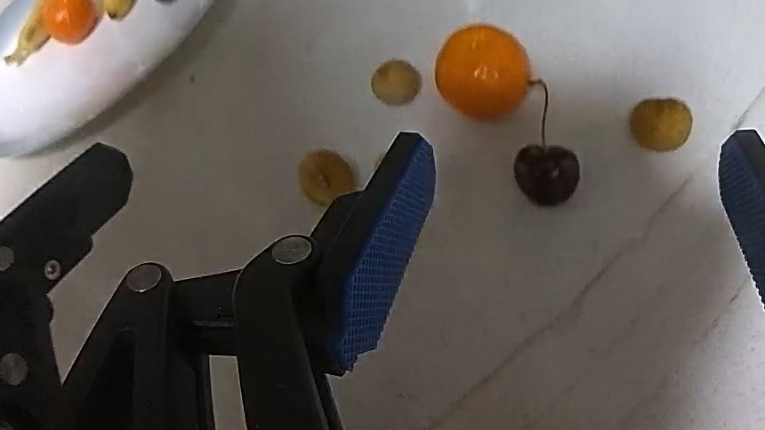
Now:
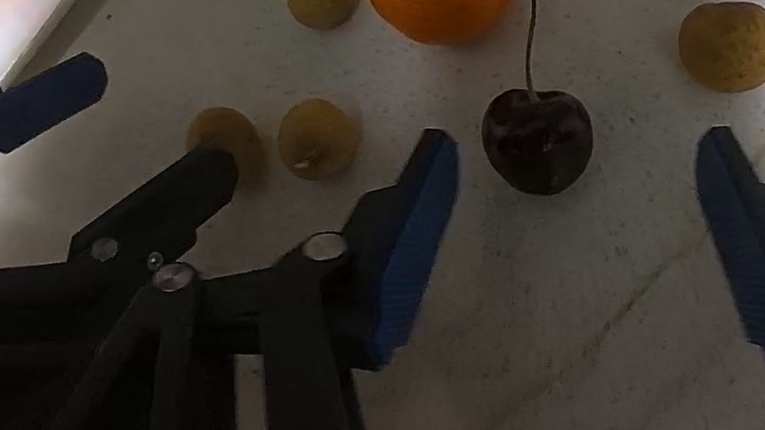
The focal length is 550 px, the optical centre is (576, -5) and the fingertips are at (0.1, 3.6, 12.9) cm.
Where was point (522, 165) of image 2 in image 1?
[536, 188]
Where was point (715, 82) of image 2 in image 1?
[651, 145]
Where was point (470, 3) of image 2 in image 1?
[506, 94]
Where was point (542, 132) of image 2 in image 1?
[550, 167]
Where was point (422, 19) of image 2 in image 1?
[474, 102]
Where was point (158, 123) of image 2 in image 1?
[253, 165]
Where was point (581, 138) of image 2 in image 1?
[573, 172]
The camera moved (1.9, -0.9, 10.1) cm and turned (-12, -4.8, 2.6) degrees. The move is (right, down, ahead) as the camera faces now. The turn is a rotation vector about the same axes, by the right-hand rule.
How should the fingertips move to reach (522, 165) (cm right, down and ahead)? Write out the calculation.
Match in image 1: (536, 188)
Lens distortion: too large to triangulate
Depth ≈ 12.9 cm
Right of the camera ≈ -1.3 cm
Down from the camera ≈ 4.2 cm
From the fingertips = (right, down, depth) − fingertips = (-1.3, 4.2, 12.9) − (0.1, 3.6, 12.9) = (-1.4, 0.6, 0.0) cm
Would the fingertips close on that exact spot? yes
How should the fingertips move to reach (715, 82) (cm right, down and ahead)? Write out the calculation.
Match in image 1: (651, 145)
Lens distortion: too large to triangulate
Depth ≈ 14.6 cm
Right of the camera = (x − centre x) × depth / focal length = (715 − 576) × 14.6 / 550 = 3.7 cm
Down from the camera = (y − centre y) × depth / focal length = (82 − (-5)) × 14.6 / 550 = 2.3 cm
From the fingertips = (right, down, depth) − fingertips = (3.7, 2.3, 14.6) − (0.1, 3.6, 12.9) = (3.6, -1.3, 1.7) cm
Would the fingertips close on that exact spot? no
